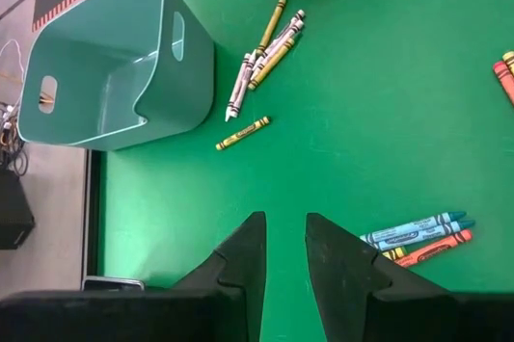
The lateral offset of the yellowish crayon near <260, 123> from the gripper fingertips is eight millimetres to the left.
Straight-line range from the fingertips to the orange crayon near <419, 255>: two hundred eight millimetres.
The gripper's remaining advance to be level with the yellowish crayon near <260, 123> is two hundred seventy-three millimetres.
